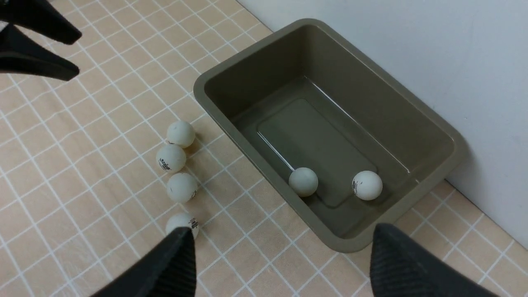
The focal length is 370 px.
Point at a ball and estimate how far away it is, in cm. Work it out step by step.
Location: (303, 182)
Endpoints: (293, 171), (314, 192)
Size in the image = √((314 − 293)² + (192 − 171)²) = 30 px
Physical size ≈ 3.9 cm
Distance from the camera = focal length × physical size ÷ size in the image = 370 × 3.9 ÷ 30 = 48.1 cm
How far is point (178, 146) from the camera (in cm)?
51.5
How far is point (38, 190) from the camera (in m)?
0.509
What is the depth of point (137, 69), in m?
0.619
